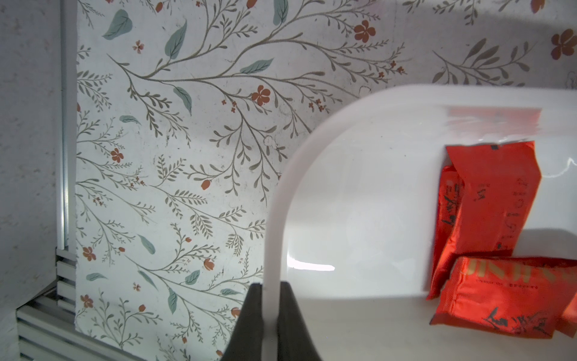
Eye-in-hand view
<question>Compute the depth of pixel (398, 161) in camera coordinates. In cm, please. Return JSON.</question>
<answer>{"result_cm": 15.4}</answer>
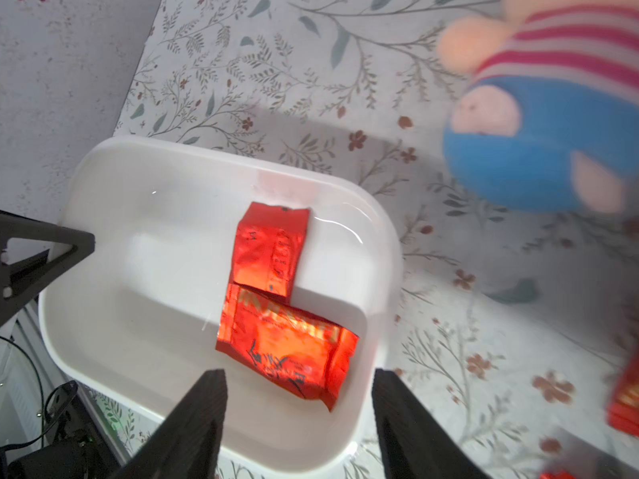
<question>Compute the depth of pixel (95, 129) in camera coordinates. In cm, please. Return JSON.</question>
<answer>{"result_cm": 45.6}</answer>
